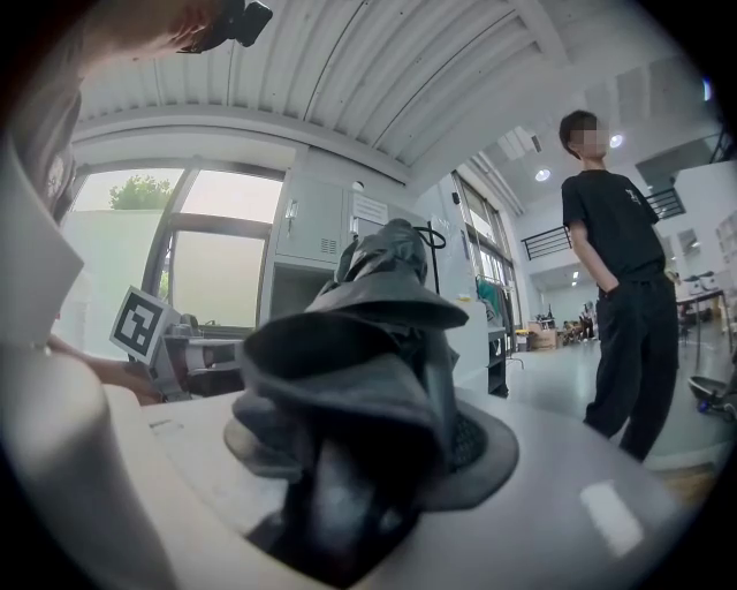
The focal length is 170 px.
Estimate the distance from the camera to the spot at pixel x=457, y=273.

4.2 ft

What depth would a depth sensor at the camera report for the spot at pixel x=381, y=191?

5.2 ft

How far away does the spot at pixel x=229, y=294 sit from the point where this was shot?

3.5 ft

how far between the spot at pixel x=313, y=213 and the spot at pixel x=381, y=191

3.8 ft

